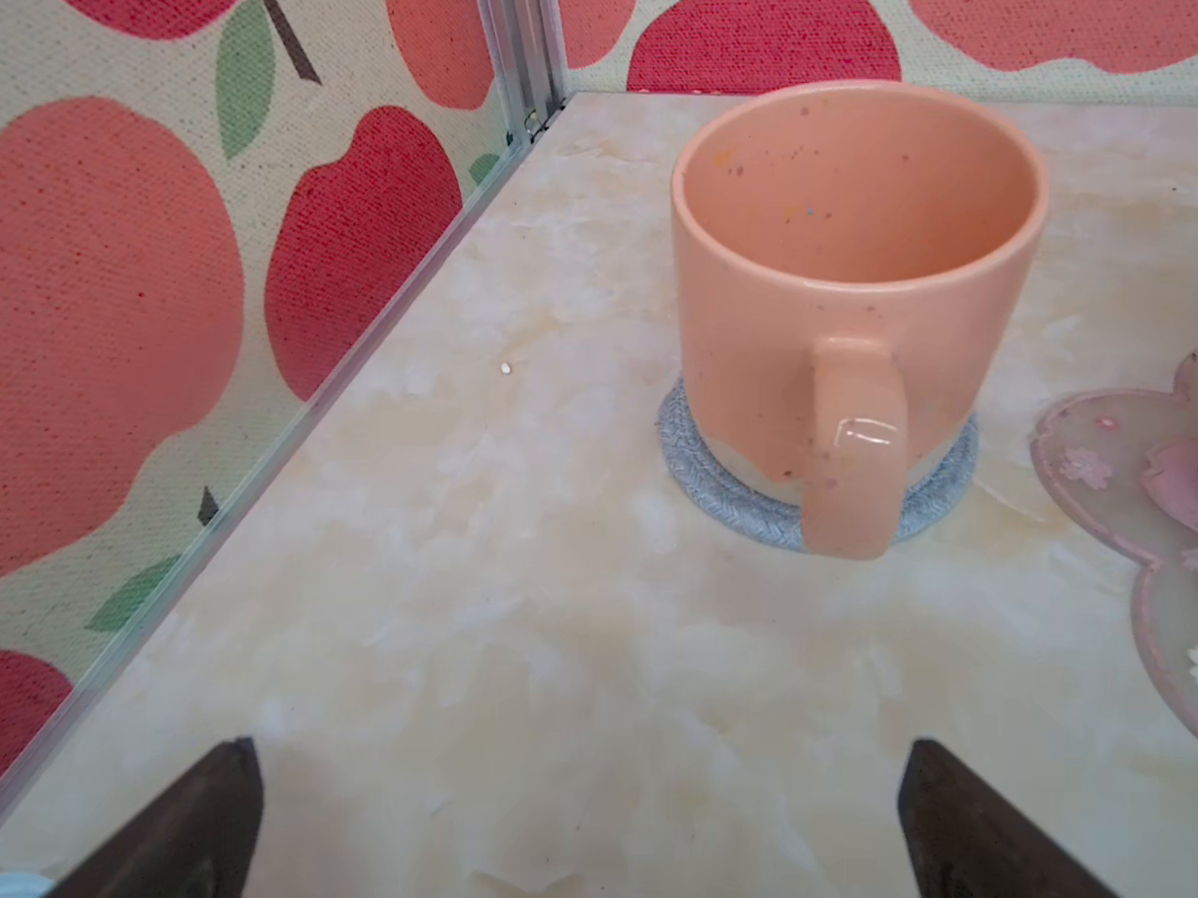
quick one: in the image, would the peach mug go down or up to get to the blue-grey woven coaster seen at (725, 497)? Down
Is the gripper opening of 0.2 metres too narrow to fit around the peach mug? No
